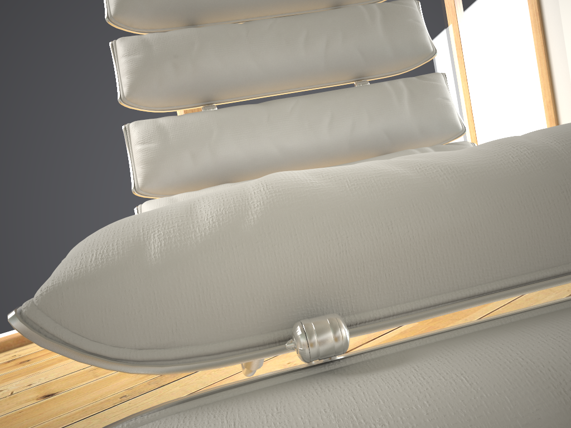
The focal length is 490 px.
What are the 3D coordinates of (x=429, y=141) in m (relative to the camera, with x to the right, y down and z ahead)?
(0.25, -0.10, 0.85)

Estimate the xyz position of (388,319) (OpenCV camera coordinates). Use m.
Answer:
(0.05, 0.06, 0.26)

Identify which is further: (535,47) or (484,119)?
(535,47)

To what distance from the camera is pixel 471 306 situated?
27 cm

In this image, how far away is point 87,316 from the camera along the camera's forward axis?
238 millimetres

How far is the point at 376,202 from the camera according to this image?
274 mm

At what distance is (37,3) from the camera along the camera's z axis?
5.54ft

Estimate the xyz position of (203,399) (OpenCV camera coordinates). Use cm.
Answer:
(-4, 9, 23)

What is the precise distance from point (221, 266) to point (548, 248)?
183 millimetres

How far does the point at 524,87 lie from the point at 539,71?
0.82ft

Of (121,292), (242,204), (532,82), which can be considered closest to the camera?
(121,292)

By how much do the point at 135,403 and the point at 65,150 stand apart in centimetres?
104

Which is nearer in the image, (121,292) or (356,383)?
(356,383)

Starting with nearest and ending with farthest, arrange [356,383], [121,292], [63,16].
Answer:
[356,383], [121,292], [63,16]

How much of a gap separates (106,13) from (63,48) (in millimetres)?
1015

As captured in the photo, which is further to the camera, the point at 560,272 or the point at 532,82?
the point at 532,82

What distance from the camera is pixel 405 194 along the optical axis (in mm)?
278

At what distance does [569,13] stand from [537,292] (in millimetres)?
3151

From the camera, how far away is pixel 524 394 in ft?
0.65

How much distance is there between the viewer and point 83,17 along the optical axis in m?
1.77

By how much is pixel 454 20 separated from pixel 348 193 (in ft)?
10.2

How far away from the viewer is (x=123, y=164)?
182cm

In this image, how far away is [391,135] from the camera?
813 mm
